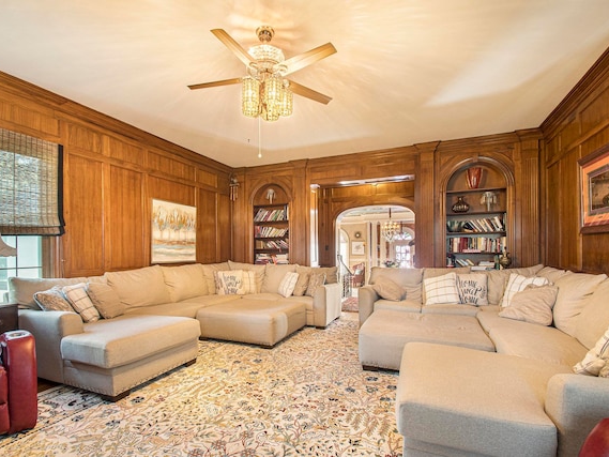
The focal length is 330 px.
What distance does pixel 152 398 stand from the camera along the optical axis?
2.52m

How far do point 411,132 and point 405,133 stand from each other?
0.08 metres

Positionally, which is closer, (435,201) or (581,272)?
(581,272)

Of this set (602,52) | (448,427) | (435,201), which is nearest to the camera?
(448,427)

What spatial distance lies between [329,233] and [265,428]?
5.80 metres

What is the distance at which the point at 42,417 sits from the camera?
2.20 meters

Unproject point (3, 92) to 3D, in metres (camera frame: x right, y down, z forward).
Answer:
(-2.71, -1.23, 2.90)

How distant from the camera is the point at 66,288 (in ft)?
9.89

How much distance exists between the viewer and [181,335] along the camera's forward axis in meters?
2.99

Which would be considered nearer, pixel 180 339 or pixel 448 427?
pixel 448 427

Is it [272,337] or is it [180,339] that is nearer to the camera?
[180,339]

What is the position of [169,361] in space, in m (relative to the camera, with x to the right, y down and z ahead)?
(-1.21, 1.19, 2.94)

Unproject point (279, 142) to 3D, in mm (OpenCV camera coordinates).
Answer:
(-372, -1276, 4924)

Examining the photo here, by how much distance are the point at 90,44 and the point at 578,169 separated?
4.57 m

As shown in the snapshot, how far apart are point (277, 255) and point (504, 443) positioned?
5016 millimetres

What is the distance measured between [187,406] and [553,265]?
14.5 ft

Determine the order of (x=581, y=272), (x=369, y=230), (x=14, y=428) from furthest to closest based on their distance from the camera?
(x=369, y=230) → (x=581, y=272) → (x=14, y=428)

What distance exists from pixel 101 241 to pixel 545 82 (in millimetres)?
4903

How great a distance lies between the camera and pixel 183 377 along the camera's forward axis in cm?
292

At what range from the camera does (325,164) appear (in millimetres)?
5740

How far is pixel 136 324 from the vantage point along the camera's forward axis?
114 inches

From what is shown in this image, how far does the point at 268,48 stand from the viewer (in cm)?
230

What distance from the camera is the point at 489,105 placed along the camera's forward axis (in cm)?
371
